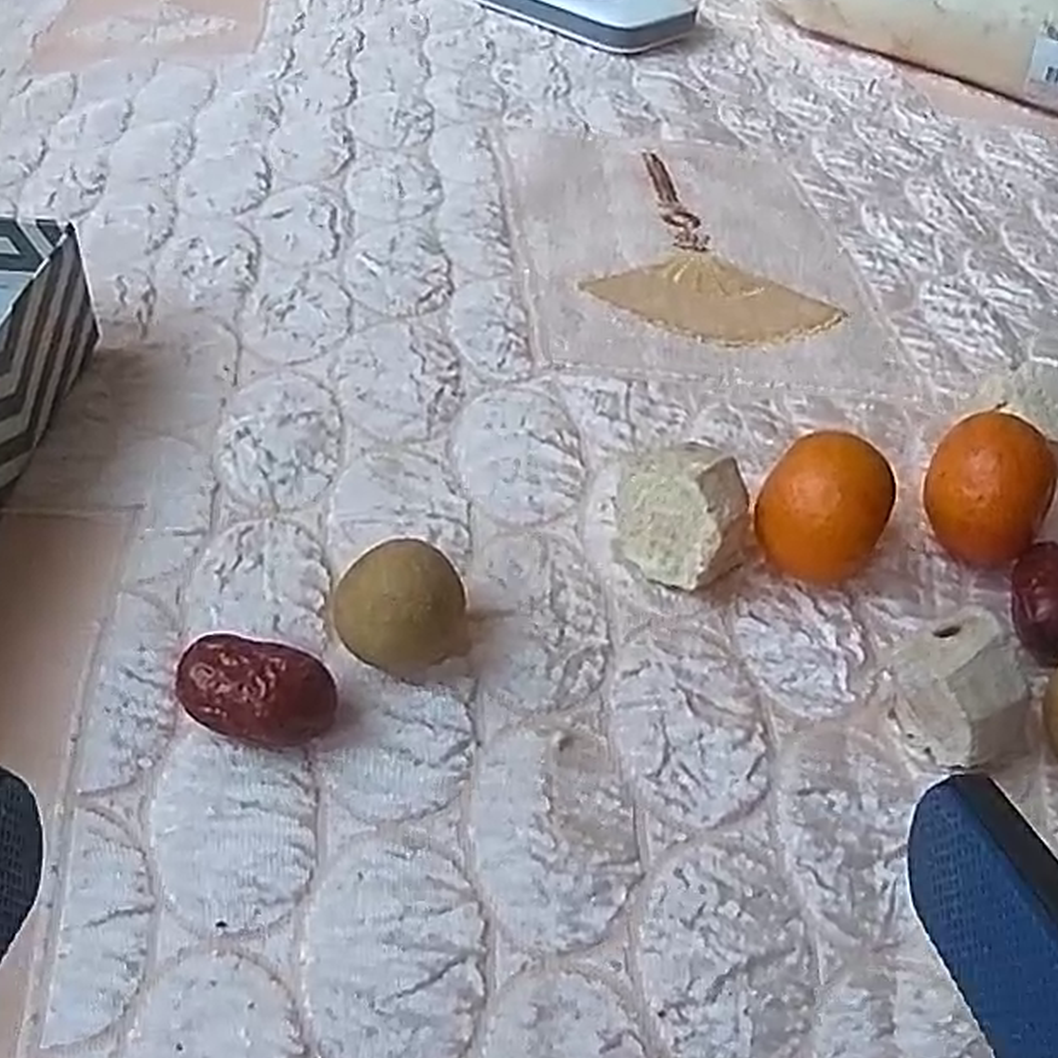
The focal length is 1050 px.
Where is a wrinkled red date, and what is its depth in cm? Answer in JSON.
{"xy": [253, 690], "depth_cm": 17.6}
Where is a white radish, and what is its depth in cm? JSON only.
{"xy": [1050, 34], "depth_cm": 37.1}
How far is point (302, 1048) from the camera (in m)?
0.147
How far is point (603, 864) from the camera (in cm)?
17.2
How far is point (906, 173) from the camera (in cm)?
35.5
